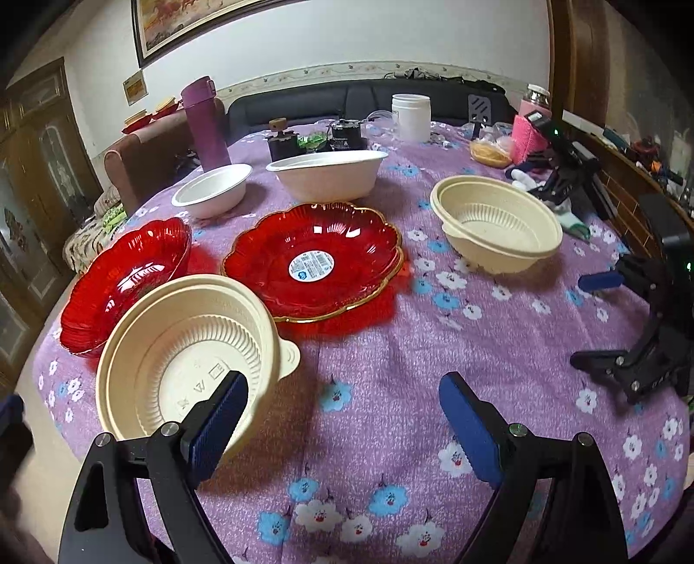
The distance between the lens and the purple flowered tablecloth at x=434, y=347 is 182mm.
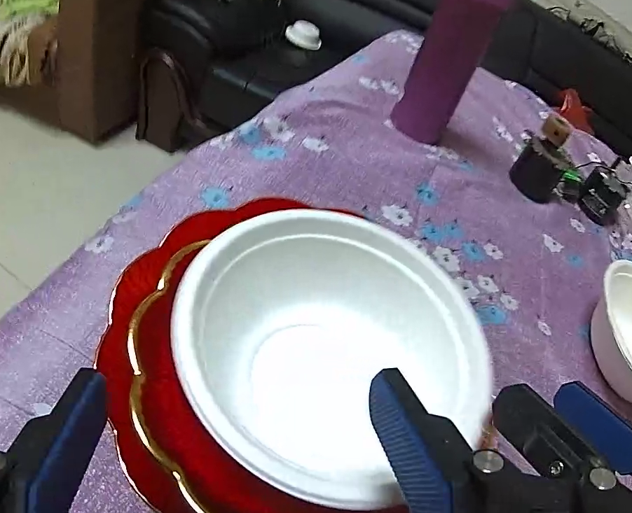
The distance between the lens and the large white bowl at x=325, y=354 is 194mm.
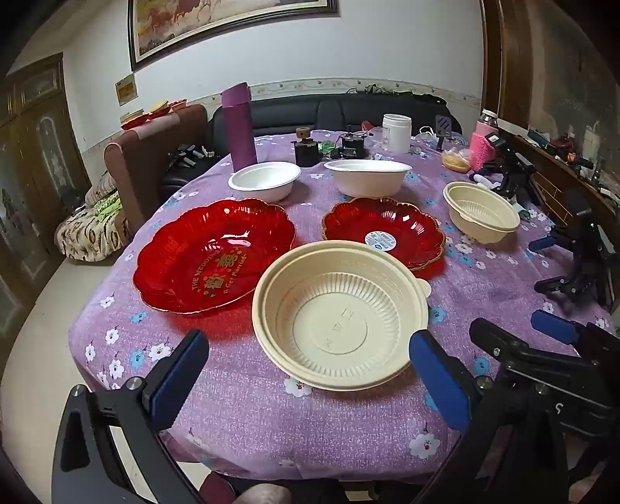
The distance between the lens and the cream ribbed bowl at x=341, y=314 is 231mm.
